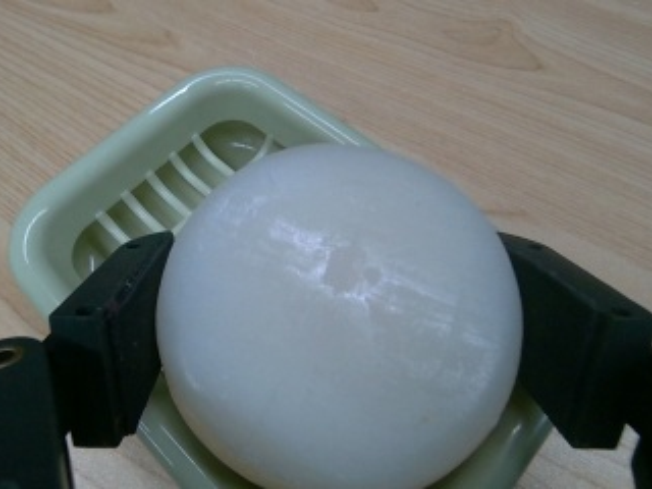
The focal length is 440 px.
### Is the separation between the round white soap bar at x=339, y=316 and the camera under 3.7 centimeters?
No.

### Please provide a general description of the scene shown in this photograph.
A smooth, rounded white object, which resembles a bar of soap, is positioned between two black gripper fingers. Behind and beneath it is a pale green dish with rounded corners and a slatted base. The dish rests on a light surface with a wood-grain pattern.

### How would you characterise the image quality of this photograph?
The image is somewhat soft and grainy, although the main shapes remain clear.

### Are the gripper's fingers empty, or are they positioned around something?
Positioned around an object.

